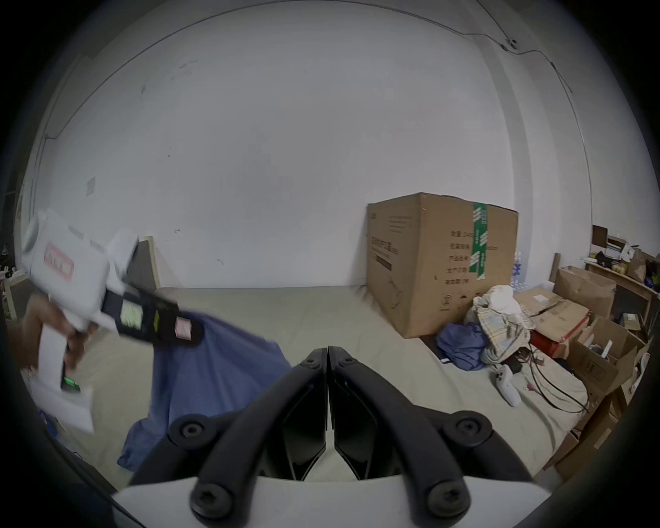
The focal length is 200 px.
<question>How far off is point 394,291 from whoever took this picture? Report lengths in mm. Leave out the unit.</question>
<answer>761</answer>
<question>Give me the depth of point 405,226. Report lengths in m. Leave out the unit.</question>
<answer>0.642</answer>
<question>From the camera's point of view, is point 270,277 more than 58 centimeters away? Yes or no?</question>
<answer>Yes</answer>
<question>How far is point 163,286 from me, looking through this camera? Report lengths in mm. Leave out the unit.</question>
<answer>1099</answer>
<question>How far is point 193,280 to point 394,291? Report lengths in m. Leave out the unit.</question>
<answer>1.256</answer>
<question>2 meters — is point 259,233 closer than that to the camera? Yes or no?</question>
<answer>Yes</answer>
